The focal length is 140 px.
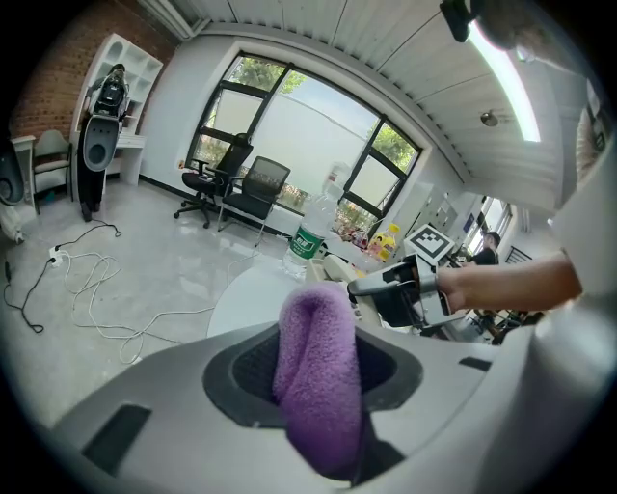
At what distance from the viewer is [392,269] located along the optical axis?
0.675 ft

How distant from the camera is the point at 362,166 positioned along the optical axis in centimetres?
210.8

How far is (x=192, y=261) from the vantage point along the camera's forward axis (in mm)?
1004

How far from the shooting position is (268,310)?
0.781ft

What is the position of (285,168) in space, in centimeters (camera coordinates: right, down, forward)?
(-30.6, -101.0, 168.2)

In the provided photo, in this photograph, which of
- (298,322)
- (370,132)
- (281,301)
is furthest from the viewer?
(370,132)

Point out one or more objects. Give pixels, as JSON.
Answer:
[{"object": "folded purple cloth", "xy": [318, 368]}]

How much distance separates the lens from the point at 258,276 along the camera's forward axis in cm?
29.5

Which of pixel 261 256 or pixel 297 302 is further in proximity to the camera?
pixel 261 256

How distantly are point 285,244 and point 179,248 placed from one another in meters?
1.33

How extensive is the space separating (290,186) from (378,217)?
1663 mm

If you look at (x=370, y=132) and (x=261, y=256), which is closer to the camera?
(x=261, y=256)

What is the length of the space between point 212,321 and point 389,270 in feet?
0.90

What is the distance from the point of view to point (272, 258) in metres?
1.65

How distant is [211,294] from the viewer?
88.9cm

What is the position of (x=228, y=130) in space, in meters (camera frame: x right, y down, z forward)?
(-1.295, -1.860, 1.739)

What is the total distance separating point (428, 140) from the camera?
167.5 centimetres

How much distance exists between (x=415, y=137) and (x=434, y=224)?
1533 mm
